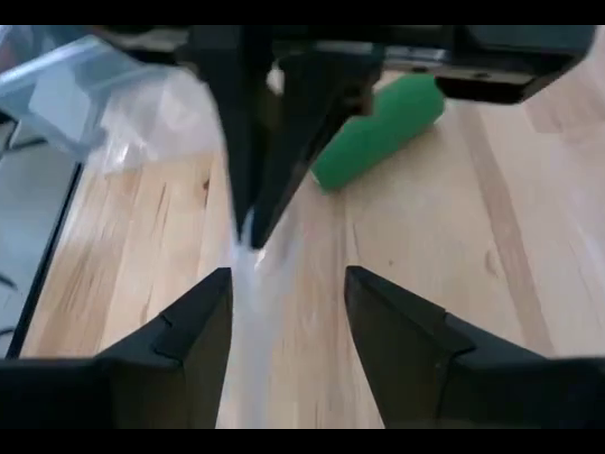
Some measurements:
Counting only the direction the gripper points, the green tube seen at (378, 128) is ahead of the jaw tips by 18.2 centimeters.
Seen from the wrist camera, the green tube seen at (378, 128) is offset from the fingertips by 8.1 centimeters right.
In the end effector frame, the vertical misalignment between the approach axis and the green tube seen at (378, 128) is 2.8 centimeters up.
